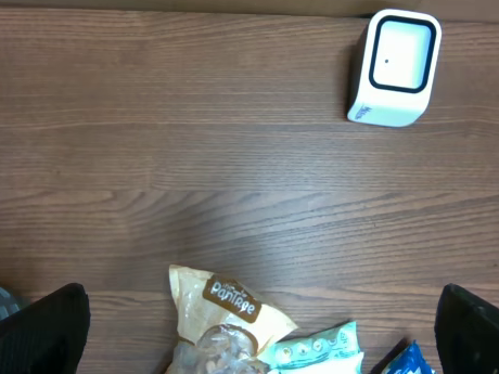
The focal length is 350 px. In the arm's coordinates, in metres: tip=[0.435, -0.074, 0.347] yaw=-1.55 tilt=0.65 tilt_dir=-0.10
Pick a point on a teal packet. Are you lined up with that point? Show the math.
Teal packet: pixel (332, 345)
Going straight down, the gripper lands at: (231, 259)
Error right in the image ≈ 0.117 m
Error up in the image ≈ -0.096 m
Image right, in the arm's axes = (cos(yaw), sin(yaw)) = (cos(-1.55), sin(-1.55)) = (0.021, -1.000)
Image up, in the arm's axes = (-sin(yaw), cos(yaw)) = (1.000, 0.021)
Move = error right × image right + error up × image up = 0.117 × (0.021, -1.000) + (-0.096) × (1.000, 0.021) = (-0.094, -0.119) m
Target = tip + move = (0.435, -0.074) + (-0.094, -0.119) = (0.341, -0.193) m
Distance to move = √((-0.094)² + (-0.119)²) = 0.152 m
Lined up (within 0.02 m)? 0.152 ≥ 0.02, so no
